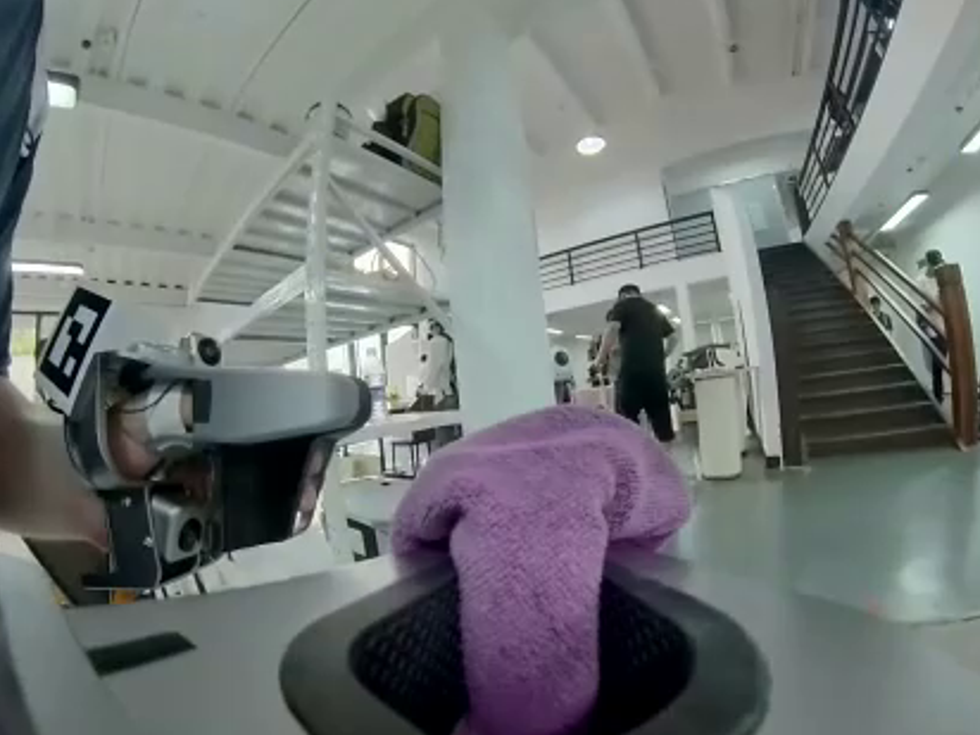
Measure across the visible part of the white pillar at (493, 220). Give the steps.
True size ≈ 28.8 cm
Edges: (446, 225), (532, 216)
Size in the image = √((532 − 446)² + (225 − 216)²) = 86 px
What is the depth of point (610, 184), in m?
6.856
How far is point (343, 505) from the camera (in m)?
0.761
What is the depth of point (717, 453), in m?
2.268
